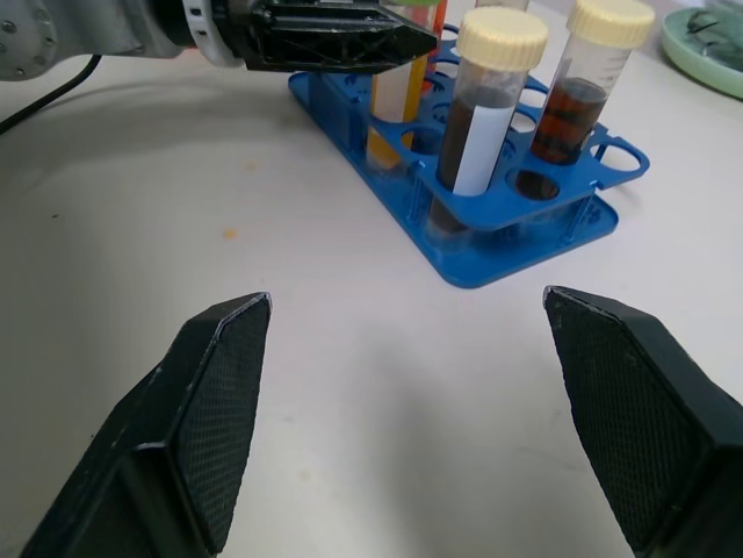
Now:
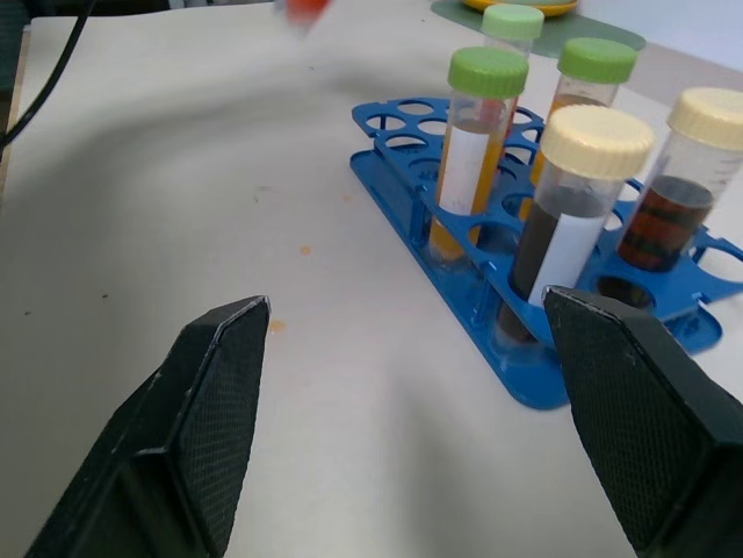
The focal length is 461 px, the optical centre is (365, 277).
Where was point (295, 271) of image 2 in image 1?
[242, 185]
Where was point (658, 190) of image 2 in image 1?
[561, 91]
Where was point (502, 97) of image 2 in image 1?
[425, 4]
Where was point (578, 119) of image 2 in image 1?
[485, 16]
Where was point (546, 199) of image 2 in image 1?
[462, 94]
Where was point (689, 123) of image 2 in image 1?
[581, 24]
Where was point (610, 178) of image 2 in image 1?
[512, 69]
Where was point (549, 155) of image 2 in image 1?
[462, 50]
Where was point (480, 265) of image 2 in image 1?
[412, 165]
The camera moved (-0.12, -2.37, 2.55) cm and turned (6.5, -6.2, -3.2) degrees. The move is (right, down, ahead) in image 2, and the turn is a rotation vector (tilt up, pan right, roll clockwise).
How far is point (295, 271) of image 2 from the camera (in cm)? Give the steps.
In image 1: (242, 185)
Lens distortion: small
Without the rotation = (242, 185) rotated by (-6.5, 6.2, 3.2) degrees = (299, 235)
Shift in y = 235 − 271 = -36 px
Pixels from centre = 235 − 277 = -42 px
Depth = (focal length × move down − pixels from centre × move ahead) ÷ shift = (461 × (-2.37) − (-42) × 2.55) ÷ (-36) = (-1092.57 − (-107.1)) ÷ (-36) = -985.47 ÷ (-36) = 27.4 cm
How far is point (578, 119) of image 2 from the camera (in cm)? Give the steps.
In image 1: (485, 16)
Lens distortion: small
Without the rotation = (485, 16) rotated by (-6.5, 6.2, 3.2) degrees = (545, 82)
Shift in y = 82 − 119 = -37 px
Pixels from centre = 82 − 277 = -195 px
Depth = (focal length × move down − pixels from centre × move ahead) ÷ shift = (461 × (-2.37) − (-195) × 2.55) ÷ (-37) = (-1092.57 − (-497.25)) ÷ (-37) = -595.32 ÷ (-37) = 16.1 cm
